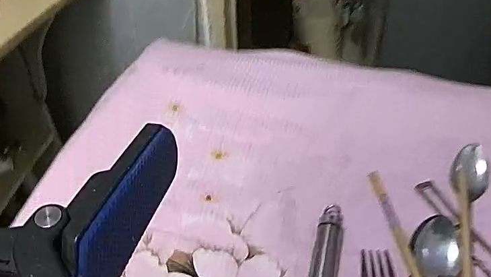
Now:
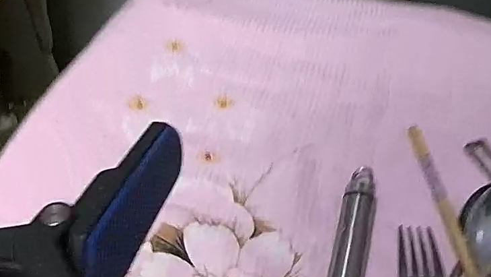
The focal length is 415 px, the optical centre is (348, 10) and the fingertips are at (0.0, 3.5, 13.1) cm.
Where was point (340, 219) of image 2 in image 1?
[315, 244]
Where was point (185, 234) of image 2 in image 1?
[194, 258]
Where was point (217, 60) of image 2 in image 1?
[211, 119]
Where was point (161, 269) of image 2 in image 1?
out of view
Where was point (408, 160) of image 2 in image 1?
[370, 198]
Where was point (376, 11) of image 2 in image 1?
[344, 74]
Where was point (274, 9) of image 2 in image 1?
[257, 75]
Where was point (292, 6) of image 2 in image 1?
[272, 72]
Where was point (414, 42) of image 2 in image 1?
[376, 101]
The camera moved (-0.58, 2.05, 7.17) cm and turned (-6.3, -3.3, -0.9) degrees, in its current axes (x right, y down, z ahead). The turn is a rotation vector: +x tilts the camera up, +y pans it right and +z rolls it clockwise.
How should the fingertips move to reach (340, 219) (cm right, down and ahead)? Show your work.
In image 1: (315, 244)
Lens distortion: too large to triangulate
Depth by eye: about 22.1 cm
Right of the camera: about -0.5 cm
Down from the camera: about 12.2 cm
From the fingertips = (right, down, depth) - fingertips = (-0.5, 12.2, 22.1) - (0.0, 3.5, 13.1) = (-0.5, 8.7, 9.0) cm
Between the fingers? no
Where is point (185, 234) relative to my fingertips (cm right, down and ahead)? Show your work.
In image 1: (194, 258)
Lens distortion: too large to triangulate
Depth by eye: about 20.2 cm
Right of the camera: about -9.5 cm
Down from the camera: about 13.0 cm
From the fingertips = (right, down, depth) - fingertips = (-9.5, 13.0, 20.2) - (0.0, 3.5, 13.1) = (-9.5, 9.5, 7.1) cm
Between the fingers? no
